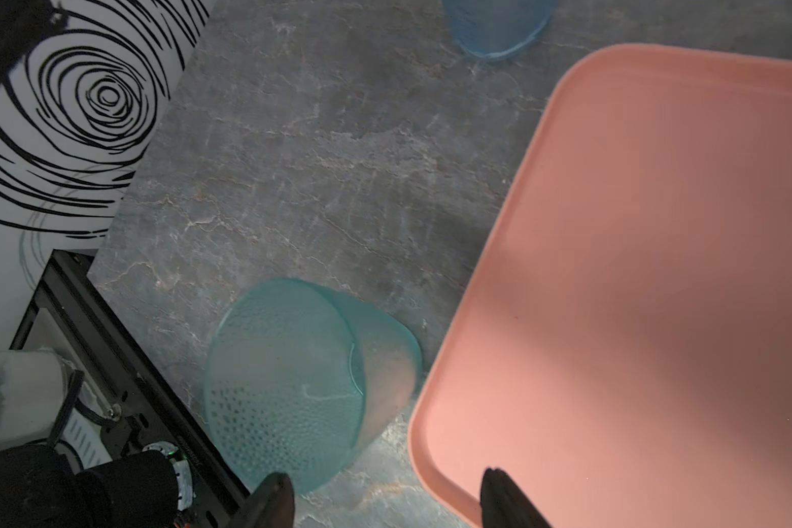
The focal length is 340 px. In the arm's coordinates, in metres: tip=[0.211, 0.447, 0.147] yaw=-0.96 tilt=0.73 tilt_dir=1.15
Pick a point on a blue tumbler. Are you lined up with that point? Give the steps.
Blue tumbler: pixel (495, 21)
Where the gripper would land if lowered straight down: (469, 407)
Offset right in the image ~ 0.030 m
Offset up in the image ~ 0.212 m
Image right, in the arm's axes = (cos(yaw), sin(yaw)) = (cos(-0.96), sin(-0.96)) = (0.574, -0.819)
Image up, in the arm's axes = (-sin(yaw), cos(yaw)) = (0.819, 0.574)
Move = offset right * image right + offset up * image up = 0.030 * (0.574, -0.819) + 0.212 * (0.819, 0.574) = (0.191, 0.097) m
New position = tip + move = (0.211, 0.447) + (0.191, 0.097) = (0.402, 0.544) m
Length of the move = sqrt(0.191**2 + 0.097**2) = 0.214 m
Lined up (within 0.02 m)? 0.214 >= 0.02, so no
